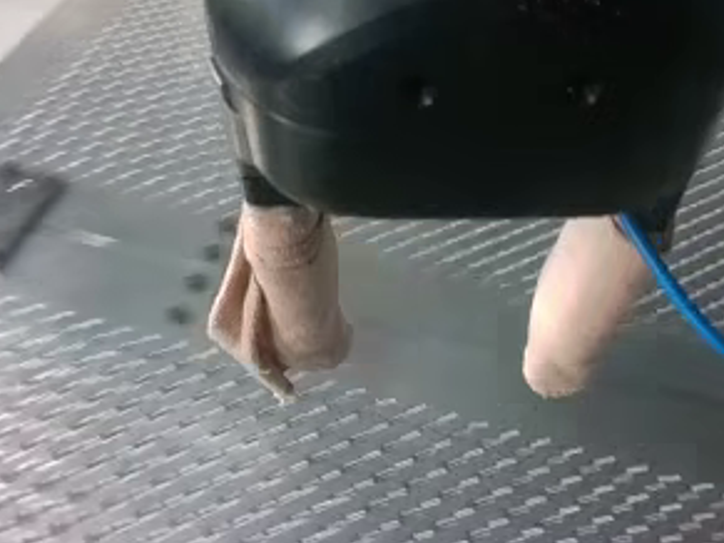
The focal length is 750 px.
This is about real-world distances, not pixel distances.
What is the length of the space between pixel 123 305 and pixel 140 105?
0.212m

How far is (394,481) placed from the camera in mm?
438

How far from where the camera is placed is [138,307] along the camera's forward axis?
502mm

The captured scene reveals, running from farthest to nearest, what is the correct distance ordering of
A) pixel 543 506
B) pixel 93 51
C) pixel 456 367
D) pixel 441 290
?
pixel 93 51 → pixel 441 290 → pixel 456 367 → pixel 543 506

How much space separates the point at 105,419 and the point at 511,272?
288mm

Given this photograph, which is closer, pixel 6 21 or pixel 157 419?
pixel 157 419

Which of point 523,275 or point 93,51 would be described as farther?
point 93,51

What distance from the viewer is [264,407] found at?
1.523ft

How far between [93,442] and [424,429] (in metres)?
0.196

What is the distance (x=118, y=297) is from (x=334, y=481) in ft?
0.626

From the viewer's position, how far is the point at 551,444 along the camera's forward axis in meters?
0.451

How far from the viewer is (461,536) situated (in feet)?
1.372

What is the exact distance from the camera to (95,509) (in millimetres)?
428

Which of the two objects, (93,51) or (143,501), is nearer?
(143,501)

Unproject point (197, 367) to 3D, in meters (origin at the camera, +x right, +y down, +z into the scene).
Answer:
(-0.102, 0.060, 0.476)

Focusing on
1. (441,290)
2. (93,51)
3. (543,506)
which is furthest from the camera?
(93,51)

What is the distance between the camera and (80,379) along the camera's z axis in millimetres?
479

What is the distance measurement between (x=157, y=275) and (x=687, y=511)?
366 mm

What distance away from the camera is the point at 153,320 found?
1.627 ft

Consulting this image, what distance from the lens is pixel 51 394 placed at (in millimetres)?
474

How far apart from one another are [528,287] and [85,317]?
0.985 feet

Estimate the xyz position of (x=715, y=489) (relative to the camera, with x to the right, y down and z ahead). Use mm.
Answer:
(209, 129, 438)

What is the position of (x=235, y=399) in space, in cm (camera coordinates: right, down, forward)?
(-7.8, 7.9, 46.6)
